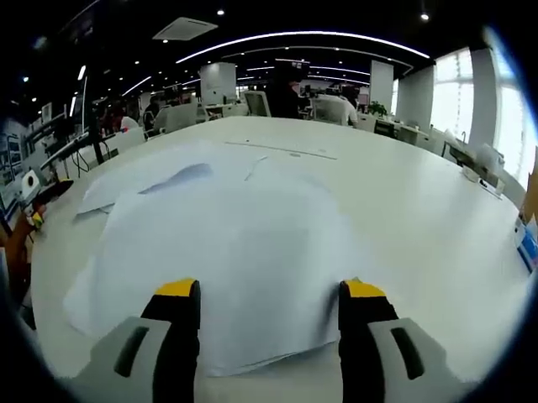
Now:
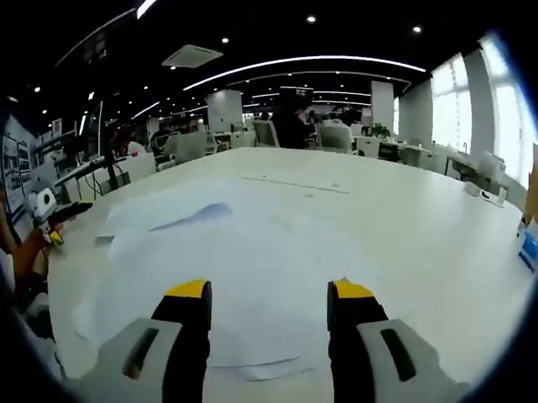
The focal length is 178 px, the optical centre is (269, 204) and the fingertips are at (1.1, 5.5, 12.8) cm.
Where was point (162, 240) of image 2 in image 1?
[144, 206]
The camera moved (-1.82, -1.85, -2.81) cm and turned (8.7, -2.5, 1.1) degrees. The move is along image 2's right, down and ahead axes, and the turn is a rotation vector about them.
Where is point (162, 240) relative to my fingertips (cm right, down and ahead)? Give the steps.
In image 1: (144, 206)
Lens distortion: too large to triangulate
Depth by eye ≈ 23.1 cm
Right of the camera ≈ -16.2 cm
Down from the camera ≈ 5.6 cm
From the fingertips = (right, down, depth) - fingertips = (-16.2, 5.6, 23.1) - (1.1, 5.5, 12.8) = (-17.3, 0.1, 10.3) cm
Is that point where the fingertips would close? no
